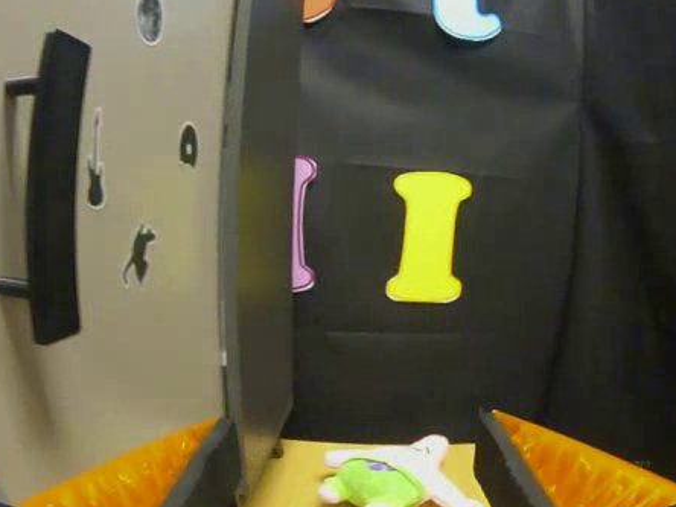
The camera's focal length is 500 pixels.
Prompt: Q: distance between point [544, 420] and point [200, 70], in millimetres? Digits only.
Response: 993

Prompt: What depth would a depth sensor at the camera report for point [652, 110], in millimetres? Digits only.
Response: 655

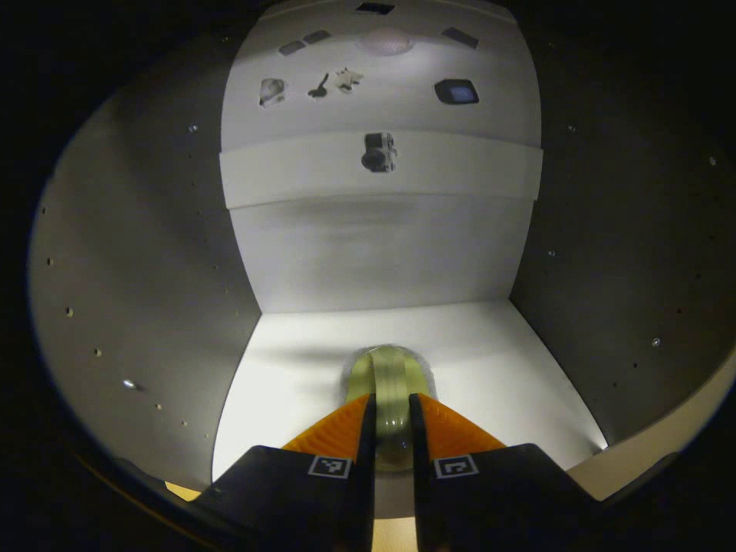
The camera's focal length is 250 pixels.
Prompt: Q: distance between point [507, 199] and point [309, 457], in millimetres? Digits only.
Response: 329

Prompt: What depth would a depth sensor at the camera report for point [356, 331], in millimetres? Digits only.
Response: 296

